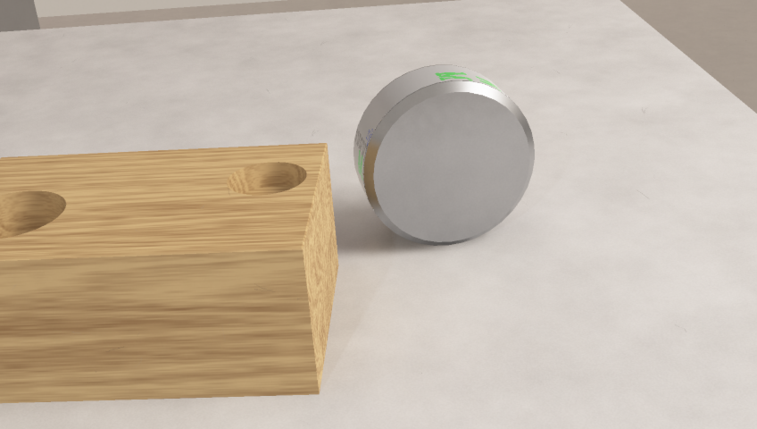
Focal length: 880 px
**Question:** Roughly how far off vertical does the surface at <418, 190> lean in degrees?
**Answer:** 0 degrees

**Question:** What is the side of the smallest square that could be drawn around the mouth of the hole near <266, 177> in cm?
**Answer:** 3 cm

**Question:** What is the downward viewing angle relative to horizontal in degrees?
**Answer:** 26 degrees

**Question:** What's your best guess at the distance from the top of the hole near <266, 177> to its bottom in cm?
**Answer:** 1 cm

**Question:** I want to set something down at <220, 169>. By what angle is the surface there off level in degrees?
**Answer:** 0 degrees

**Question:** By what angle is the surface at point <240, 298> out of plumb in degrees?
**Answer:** 0 degrees

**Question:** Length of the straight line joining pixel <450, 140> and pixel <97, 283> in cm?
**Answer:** 17 cm

